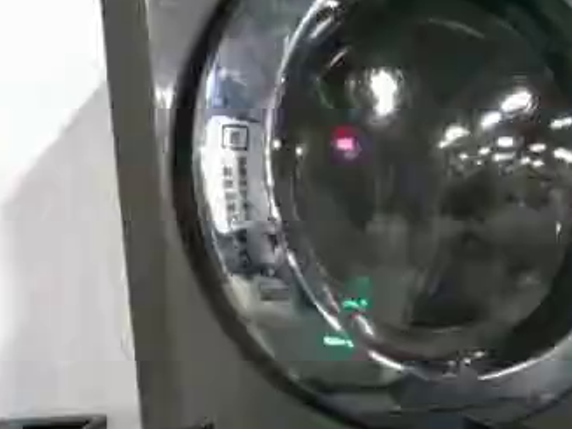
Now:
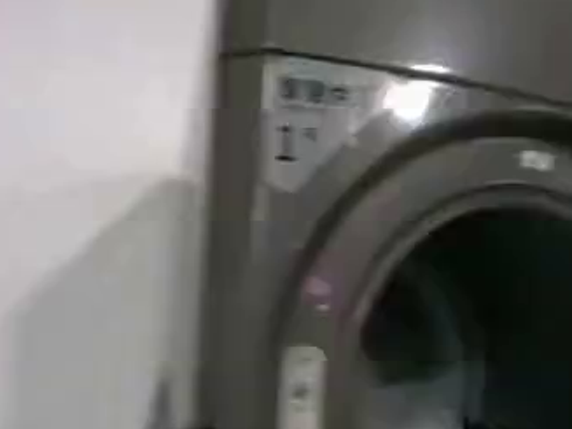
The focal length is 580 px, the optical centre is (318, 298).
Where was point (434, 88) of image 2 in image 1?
out of view
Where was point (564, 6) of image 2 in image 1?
out of view
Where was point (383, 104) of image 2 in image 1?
out of view
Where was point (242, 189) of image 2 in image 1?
[128, 7]
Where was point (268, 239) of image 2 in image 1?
[157, 48]
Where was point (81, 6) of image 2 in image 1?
out of view
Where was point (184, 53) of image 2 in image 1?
out of view
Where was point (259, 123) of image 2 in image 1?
out of view
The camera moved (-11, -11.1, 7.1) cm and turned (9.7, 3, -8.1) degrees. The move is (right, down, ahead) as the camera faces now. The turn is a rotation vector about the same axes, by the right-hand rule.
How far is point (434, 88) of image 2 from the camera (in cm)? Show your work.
In image 1: out of view, so can't triangulate
Estimated depth ≈ 56.3 cm
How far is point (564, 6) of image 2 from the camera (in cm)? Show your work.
In image 1: out of view, so can't triangulate
Estimated depth ≈ 63.1 cm
